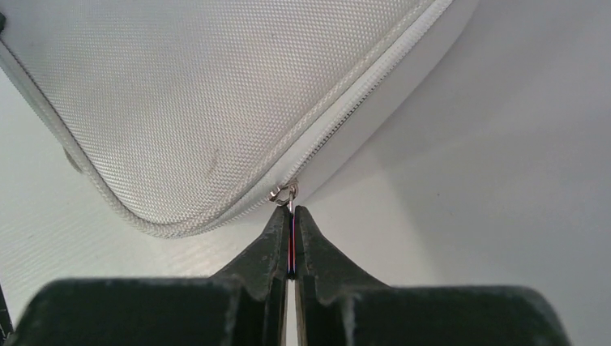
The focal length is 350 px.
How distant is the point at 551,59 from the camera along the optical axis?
213 mm

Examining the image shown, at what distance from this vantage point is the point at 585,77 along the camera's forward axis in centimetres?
20.9

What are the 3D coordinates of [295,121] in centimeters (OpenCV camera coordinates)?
(-0.4, -2.1, 14.0)

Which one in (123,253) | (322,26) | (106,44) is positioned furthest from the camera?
(123,253)

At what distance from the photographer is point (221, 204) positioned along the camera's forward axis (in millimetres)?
145

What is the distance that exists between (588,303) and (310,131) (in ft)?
0.627

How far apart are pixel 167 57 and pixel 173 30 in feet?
0.041

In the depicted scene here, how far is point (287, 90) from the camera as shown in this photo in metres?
0.142

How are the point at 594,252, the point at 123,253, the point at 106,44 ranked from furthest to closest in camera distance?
the point at 123,253
the point at 594,252
the point at 106,44

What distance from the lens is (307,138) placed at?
139 mm

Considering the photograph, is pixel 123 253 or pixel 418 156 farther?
pixel 123 253

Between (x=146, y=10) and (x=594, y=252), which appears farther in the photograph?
(x=594, y=252)

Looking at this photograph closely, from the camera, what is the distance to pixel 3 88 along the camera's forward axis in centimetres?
28.6

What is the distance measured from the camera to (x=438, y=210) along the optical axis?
21.7 cm

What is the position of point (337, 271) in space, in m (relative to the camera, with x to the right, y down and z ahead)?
(0.007, 0.023, 0.081)

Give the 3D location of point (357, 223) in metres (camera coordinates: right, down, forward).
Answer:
(0.033, 0.032, 0.225)

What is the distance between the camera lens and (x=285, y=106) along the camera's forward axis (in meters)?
0.141

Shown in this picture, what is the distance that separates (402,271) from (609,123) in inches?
5.80

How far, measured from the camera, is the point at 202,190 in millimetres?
147

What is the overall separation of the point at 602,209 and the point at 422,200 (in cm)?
9.8

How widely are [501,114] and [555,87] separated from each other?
3.4 cm

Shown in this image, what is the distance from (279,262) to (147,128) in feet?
0.336

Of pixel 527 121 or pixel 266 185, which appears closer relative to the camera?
pixel 266 185
